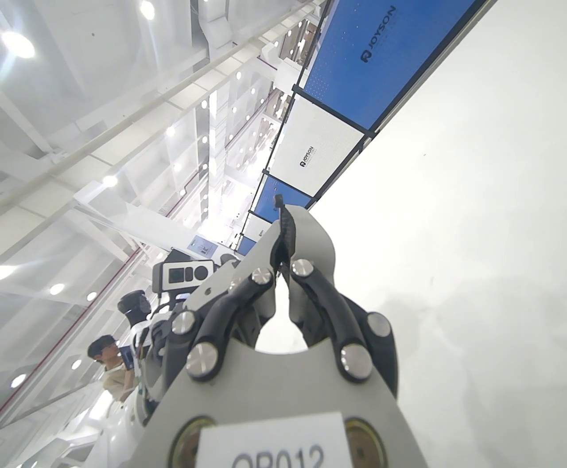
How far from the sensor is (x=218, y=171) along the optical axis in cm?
846.7

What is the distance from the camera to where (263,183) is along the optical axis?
3.53 metres

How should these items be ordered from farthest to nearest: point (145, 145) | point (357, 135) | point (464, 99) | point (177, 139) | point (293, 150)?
1. point (177, 139)
2. point (145, 145)
3. point (293, 150)
4. point (357, 135)
5. point (464, 99)

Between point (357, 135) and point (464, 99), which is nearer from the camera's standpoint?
point (464, 99)

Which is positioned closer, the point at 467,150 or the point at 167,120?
the point at 467,150

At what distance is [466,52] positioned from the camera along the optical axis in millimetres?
289

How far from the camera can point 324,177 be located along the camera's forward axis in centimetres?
309.6

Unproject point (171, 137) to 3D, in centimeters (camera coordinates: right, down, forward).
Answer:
(-402.7, -300.7, 686.6)

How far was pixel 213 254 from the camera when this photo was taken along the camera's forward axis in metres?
5.71

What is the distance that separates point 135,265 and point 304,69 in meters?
8.74

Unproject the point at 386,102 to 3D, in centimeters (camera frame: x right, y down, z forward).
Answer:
(104.9, -128.2, 212.0)

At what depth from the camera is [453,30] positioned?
63.13 inches

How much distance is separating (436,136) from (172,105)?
7.97 metres

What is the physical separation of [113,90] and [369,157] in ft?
26.22

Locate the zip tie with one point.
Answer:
(279, 201)

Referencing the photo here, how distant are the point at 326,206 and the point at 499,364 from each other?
0.50 metres

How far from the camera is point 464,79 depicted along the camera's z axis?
261 millimetres

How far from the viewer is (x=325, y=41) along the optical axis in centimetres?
186.4
